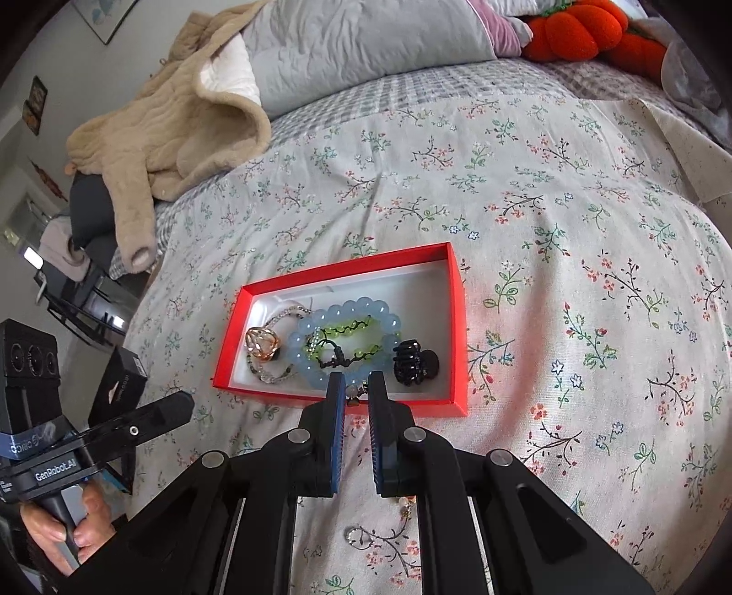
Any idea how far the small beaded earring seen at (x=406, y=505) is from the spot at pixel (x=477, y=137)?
38.2 centimeters
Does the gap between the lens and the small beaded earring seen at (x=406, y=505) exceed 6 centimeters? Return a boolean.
true
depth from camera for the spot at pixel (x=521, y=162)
25.7 centimeters
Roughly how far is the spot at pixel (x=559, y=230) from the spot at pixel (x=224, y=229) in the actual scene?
50.8 centimeters
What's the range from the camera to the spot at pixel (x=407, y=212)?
26.2 centimeters
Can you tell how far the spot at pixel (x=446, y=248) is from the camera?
15.6 centimeters
